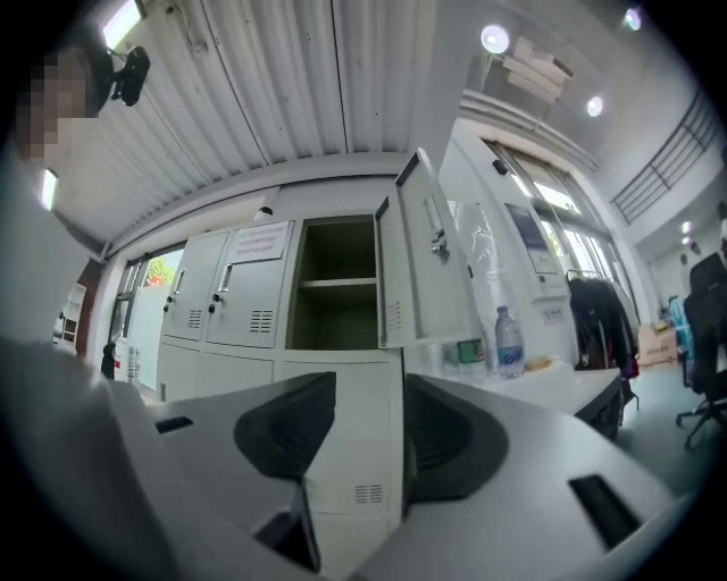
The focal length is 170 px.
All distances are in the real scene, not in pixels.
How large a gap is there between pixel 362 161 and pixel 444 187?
2.323ft

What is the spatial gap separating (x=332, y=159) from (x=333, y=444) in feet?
5.644

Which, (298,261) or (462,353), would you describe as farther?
(298,261)

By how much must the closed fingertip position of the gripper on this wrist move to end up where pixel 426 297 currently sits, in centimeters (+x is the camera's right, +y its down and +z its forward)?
(11.2, -4.0, 18.1)

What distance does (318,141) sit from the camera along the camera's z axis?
1.108 meters

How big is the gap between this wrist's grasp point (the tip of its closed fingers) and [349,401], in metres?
0.321

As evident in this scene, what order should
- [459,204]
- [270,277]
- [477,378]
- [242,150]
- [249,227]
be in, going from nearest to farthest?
[477,378], [270,277], [249,227], [459,204], [242,150]

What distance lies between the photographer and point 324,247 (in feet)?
2.189

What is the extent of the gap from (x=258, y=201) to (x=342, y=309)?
4.366ft

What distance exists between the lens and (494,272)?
514 mm

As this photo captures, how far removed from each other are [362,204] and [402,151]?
2.201ft

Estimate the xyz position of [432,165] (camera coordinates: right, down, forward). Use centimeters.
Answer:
(50.7, -96.5, 109.7)

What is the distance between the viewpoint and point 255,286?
1.534 feet

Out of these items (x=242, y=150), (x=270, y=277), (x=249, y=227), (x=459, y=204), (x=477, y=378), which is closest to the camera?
(x=477, y=378)

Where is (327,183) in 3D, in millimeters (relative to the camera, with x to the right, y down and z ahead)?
(-321, -898, 1280)

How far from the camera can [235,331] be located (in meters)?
0.420

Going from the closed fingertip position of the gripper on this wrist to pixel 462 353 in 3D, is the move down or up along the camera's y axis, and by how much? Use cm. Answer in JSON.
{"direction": "down", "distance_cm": 10.9}

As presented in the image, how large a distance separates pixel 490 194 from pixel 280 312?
70.99 inches

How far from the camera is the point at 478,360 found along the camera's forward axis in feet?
1.187

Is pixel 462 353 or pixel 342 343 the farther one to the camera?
pixel 342 343

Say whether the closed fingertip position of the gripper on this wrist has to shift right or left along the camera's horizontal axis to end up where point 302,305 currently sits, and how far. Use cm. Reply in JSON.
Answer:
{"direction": "left", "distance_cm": 19.3}

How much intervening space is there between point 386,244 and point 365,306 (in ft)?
1.021

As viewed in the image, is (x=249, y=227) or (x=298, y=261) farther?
(x=249, y=227)

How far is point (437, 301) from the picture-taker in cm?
26.2

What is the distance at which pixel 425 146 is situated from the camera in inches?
37.99

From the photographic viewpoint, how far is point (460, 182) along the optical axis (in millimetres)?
1271

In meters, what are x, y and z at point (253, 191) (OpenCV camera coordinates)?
(-1.025, -0.909, 1.274)
